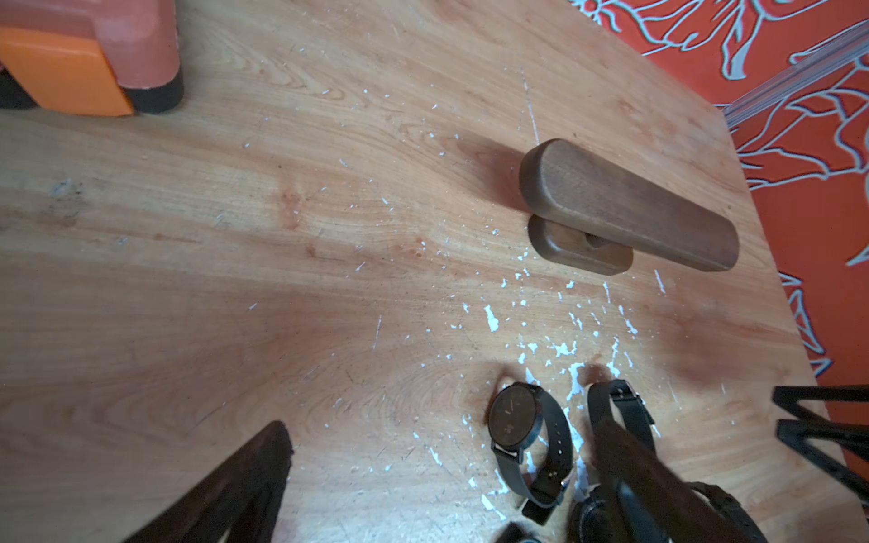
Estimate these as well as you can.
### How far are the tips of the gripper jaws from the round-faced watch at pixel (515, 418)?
About 4.8 in.

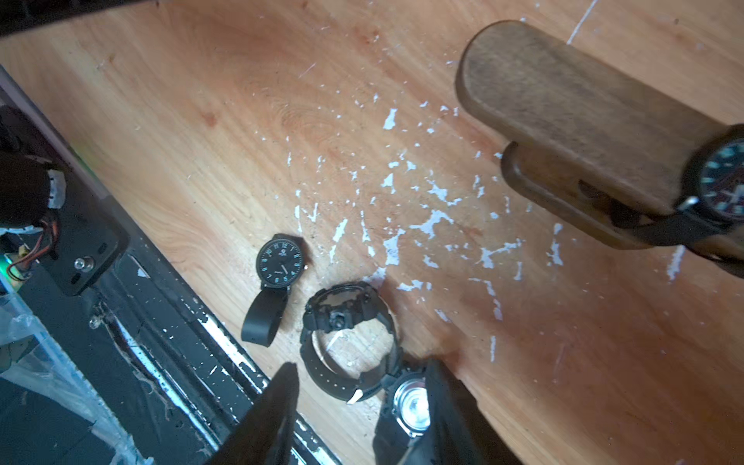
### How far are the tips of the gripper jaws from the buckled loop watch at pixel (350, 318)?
About 2.9 in.

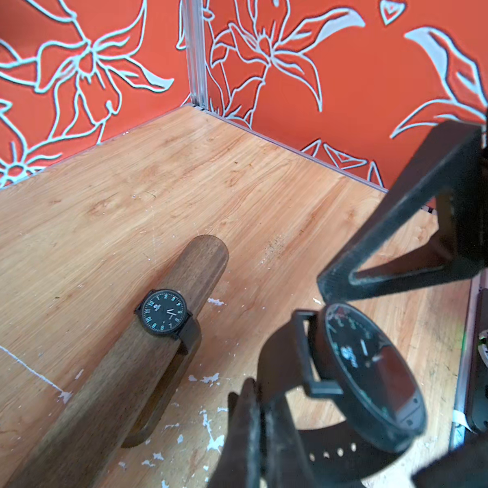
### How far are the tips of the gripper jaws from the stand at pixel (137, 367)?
About 6.7 in.

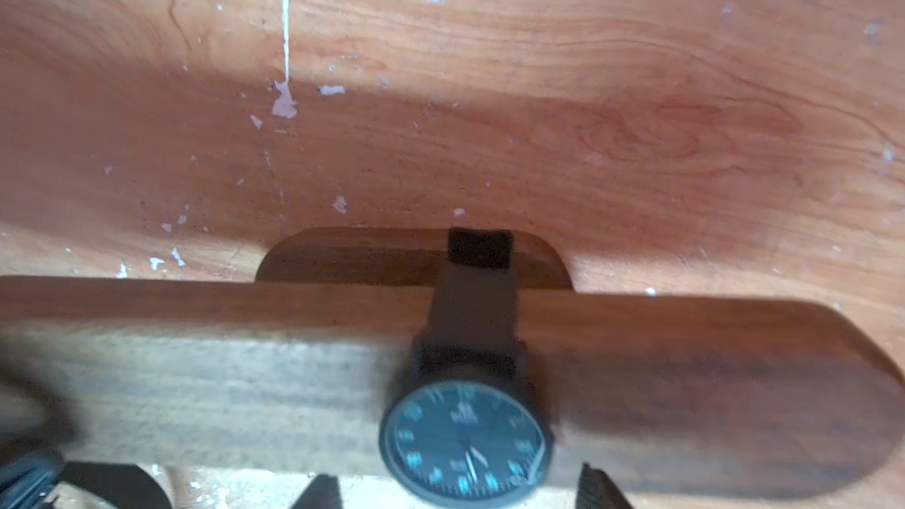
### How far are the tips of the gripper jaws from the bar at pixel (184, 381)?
About 2.9 in.

